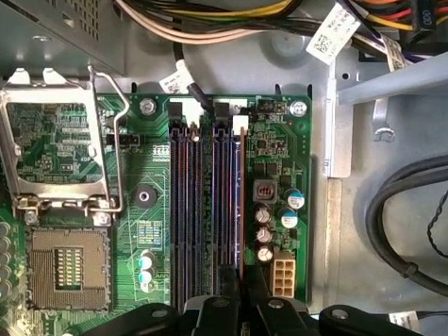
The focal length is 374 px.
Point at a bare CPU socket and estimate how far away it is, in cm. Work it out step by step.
Position in the image: (62, 260)
Opposite edges: (69, 229), (69, 309)
Apparent size = 309 - 229 = 80 px
True size ≈ 4.0 cm
Distance from the camera = focal length · true size / apparent size = 374 · 4.0 / 80 = 18.7 cm
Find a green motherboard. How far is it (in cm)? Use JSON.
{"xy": [152, 213], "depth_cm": 18.3}
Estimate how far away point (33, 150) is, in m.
0.181
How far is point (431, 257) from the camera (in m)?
0.197
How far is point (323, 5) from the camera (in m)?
0.178
